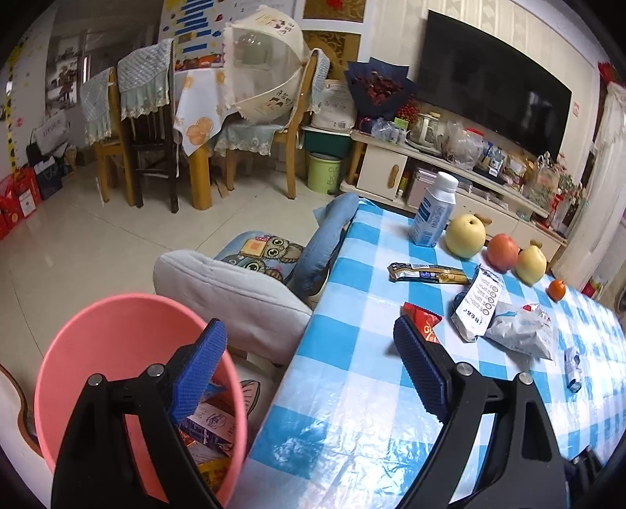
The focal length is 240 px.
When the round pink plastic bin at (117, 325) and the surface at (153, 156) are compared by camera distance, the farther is the surface at (153, 156).
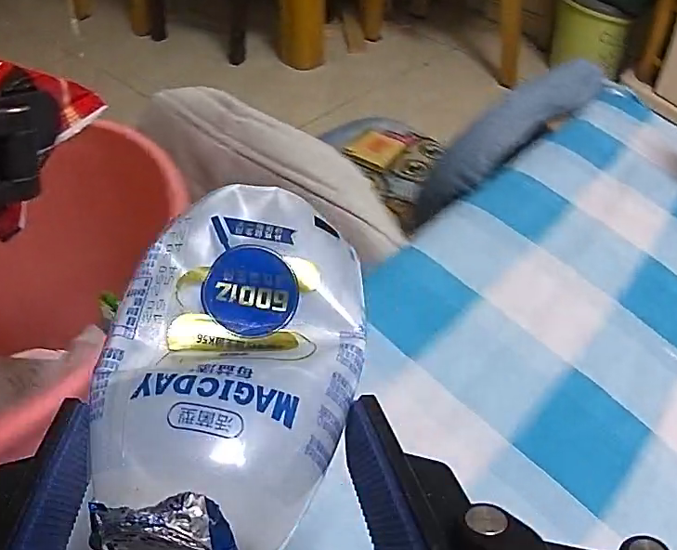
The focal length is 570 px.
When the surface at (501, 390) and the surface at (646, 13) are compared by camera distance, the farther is the surface at (646, 13).
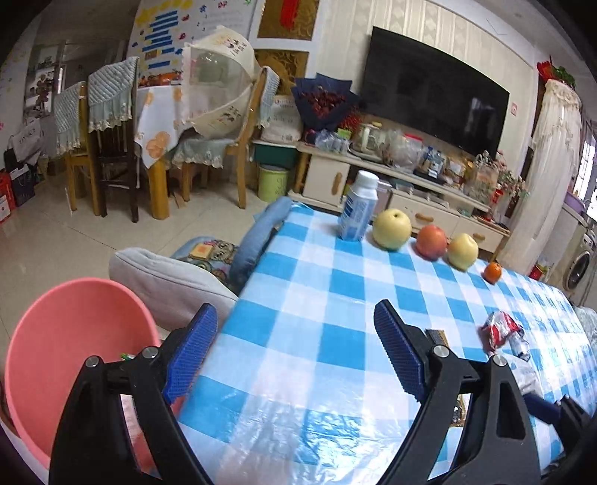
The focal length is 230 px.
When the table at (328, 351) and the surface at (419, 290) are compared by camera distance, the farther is the surface at (419, 290).
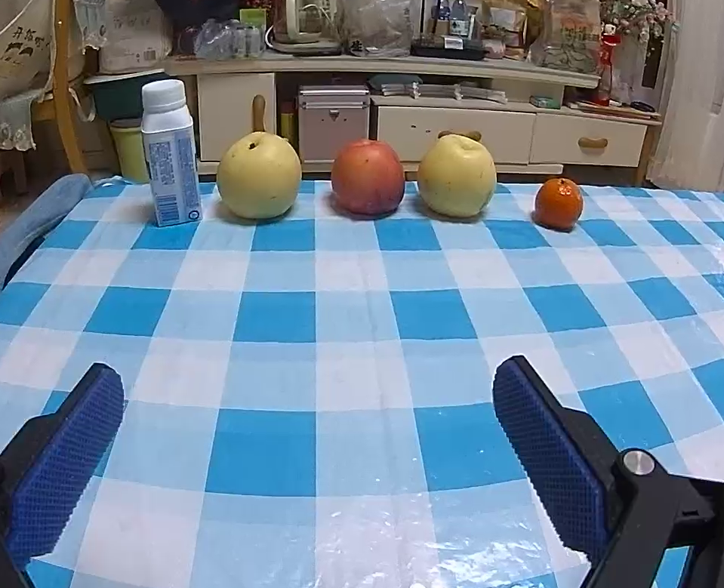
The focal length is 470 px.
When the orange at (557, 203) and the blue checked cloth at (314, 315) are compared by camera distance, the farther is the orange.
